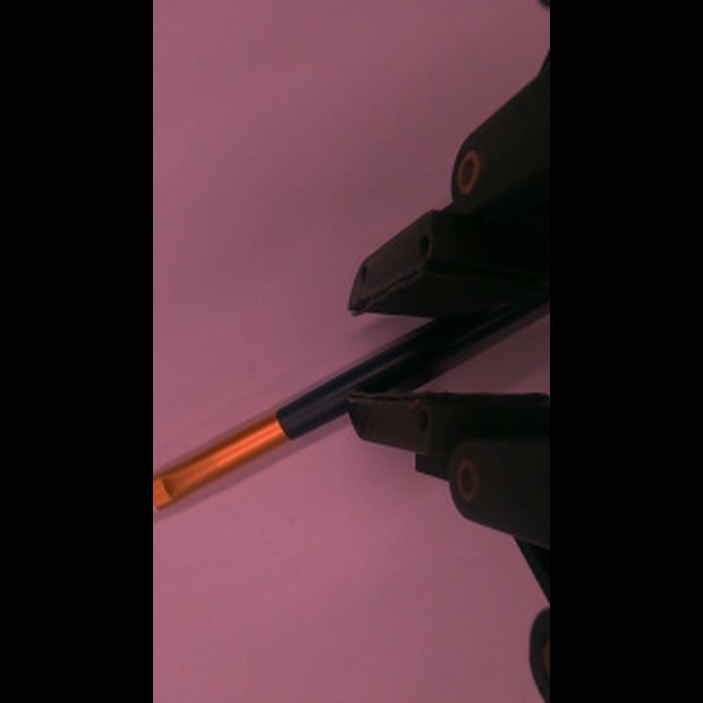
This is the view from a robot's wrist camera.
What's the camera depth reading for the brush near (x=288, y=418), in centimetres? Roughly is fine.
11

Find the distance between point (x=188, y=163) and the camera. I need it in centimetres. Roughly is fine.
13

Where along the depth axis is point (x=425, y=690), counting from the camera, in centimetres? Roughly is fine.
11

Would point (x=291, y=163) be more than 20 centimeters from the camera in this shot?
no

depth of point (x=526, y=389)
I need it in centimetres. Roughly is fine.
11

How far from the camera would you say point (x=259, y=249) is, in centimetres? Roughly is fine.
12

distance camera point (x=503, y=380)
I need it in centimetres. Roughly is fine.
11

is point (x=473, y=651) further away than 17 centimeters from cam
no

